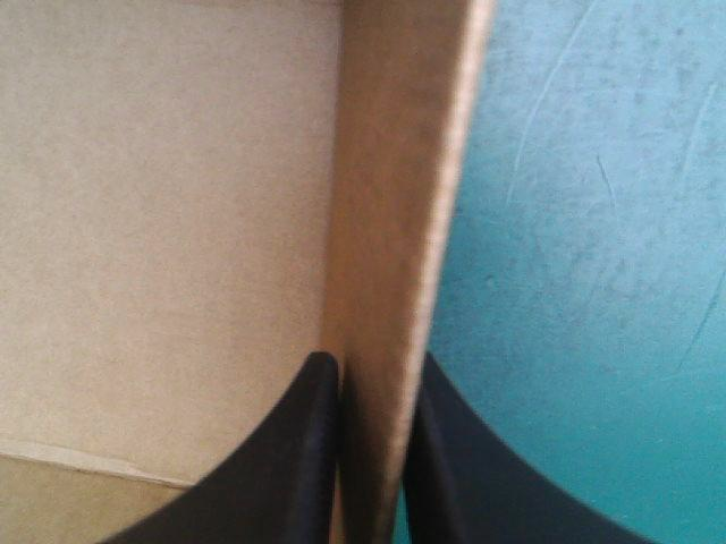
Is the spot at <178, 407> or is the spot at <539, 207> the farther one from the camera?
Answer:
The spot at <178, 407>
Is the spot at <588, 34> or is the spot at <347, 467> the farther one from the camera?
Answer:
The spot at <588, 34>
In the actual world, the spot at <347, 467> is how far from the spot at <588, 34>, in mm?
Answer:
134mm
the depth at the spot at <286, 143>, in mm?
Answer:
178mm
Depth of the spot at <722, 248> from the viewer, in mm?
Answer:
172mm
